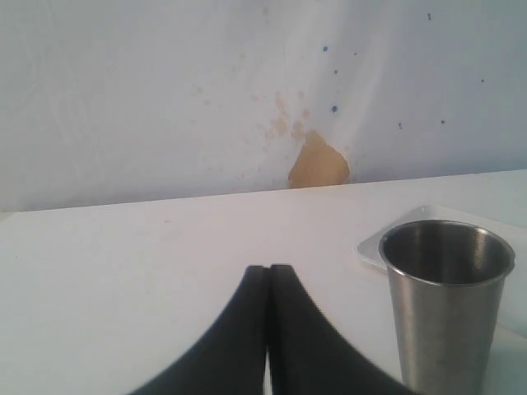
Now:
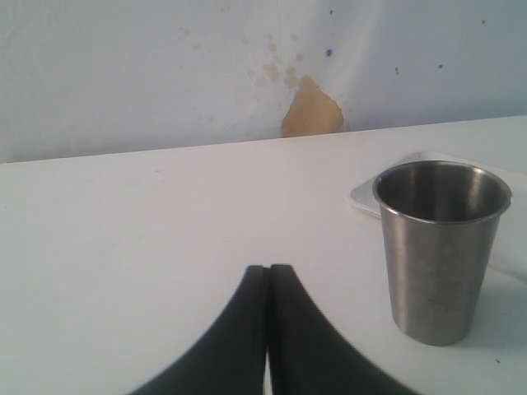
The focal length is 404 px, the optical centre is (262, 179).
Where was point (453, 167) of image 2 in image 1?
[457, 227]
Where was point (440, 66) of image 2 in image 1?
[443, 121]
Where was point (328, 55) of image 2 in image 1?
[333, 111]
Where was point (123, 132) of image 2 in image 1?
[134, 182]
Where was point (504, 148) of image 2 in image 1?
[509, 203]
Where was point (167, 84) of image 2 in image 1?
[179, 136]
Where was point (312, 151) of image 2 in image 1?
[319, 203]
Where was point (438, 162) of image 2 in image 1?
[442, 222]
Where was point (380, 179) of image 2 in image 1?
[385, 239]
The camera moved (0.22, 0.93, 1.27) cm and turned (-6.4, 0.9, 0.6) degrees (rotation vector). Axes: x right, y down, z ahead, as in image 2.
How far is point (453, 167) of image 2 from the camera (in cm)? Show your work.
Same point in image 1: (457, 227)
Lens distortion: small
With the camera's turn undone = (457, 227) rotated by (6.4, -0.9, -0.6) degrees = (448, 179)
Disparity in y = 179 - 167 = 12 px
Pixels from centre = 179 - 179 = 0 px
Depth = (focal length * move down - pixels from centre * move ahead) / disparity = (404 * 0.93 - 0 * 1.27) / 12 = (375.72 - 0) / 12 = 375.72 / 12 = 31.3 cm
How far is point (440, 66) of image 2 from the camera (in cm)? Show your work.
Same point in image 1: (443, 121)
Lens distortion: small
With the camera's turn undone = (443, 121) rotated by (6.4, -0.9, -0.6) degrees = (439, 73)
Disparity in y = 73 - 66 = 7 px, too small to triangulate
Depth by eye ≈ 70.5 cm
